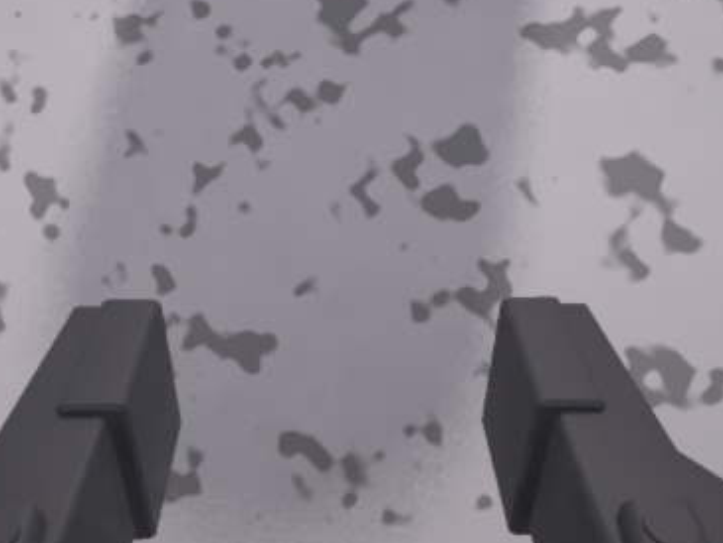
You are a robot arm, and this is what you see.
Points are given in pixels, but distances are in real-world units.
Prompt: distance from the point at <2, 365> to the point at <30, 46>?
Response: Around 65 millimeters.

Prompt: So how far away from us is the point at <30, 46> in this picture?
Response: Around 138 millimeters.

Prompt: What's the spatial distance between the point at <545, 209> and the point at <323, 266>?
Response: Around 43 millimeters.

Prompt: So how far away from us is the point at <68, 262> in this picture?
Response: Around 132 millimeters.

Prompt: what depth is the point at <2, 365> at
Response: Around 130 millimeters.

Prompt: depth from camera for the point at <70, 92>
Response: Around 136 millimeters.

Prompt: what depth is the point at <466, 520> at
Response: Around 123 millimeters.

